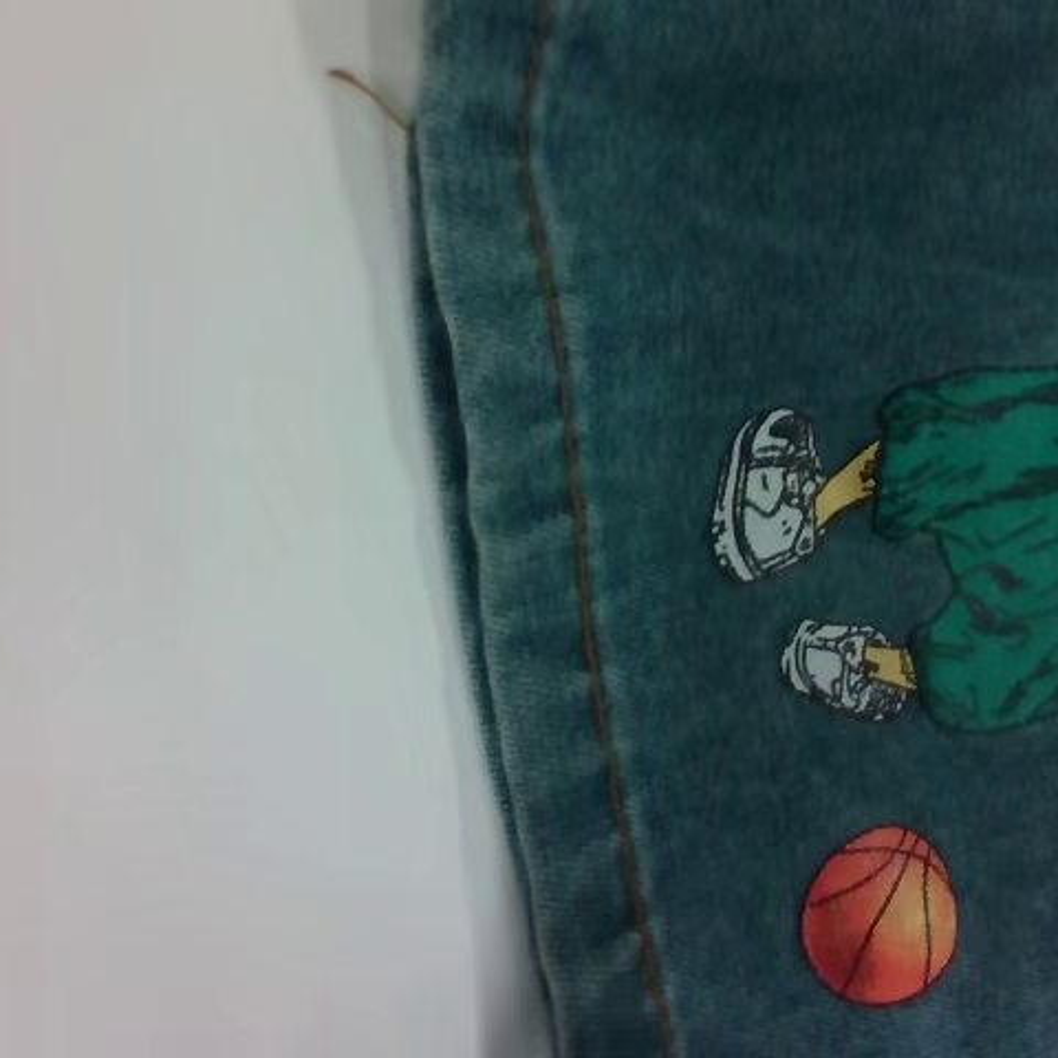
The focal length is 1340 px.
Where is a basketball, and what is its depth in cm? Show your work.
Pixel: (880, 913)
Edges: (821, 980), (941, 860)
Size in pixels = sqrt((941 - 821)**2 + (980 - 860)**2) = 170 px
True size ~ 2.7 cm
Depth = focal length * true size / size in pixels = 1340 * 2.7 / 170 = 21.3 cm
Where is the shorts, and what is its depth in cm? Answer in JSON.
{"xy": [563, 554], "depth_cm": 18.4}
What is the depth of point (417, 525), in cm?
18.2
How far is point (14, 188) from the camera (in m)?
0.162
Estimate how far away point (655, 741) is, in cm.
18.8
